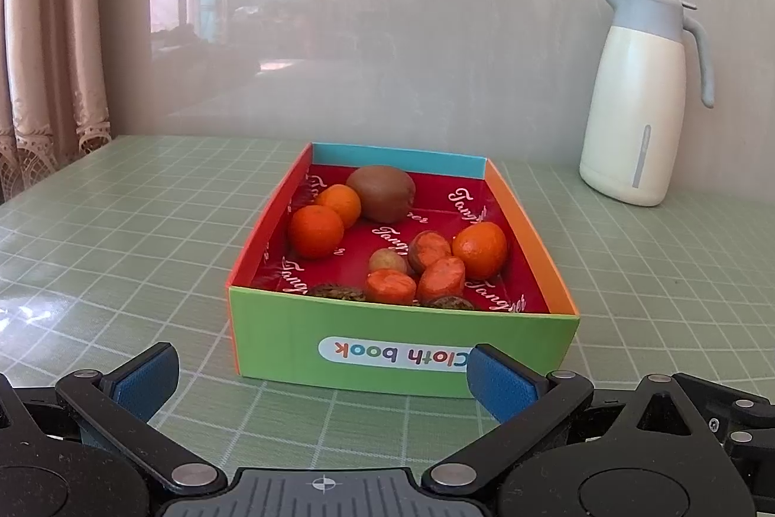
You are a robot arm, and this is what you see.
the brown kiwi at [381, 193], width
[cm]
Something like 5.1 cm.

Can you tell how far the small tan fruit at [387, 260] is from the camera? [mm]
Somewhere near 288 mm.

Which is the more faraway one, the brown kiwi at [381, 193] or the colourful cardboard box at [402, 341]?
The farther one is the brown kiwi.

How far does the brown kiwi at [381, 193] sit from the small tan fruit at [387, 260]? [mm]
roughly 93 mm

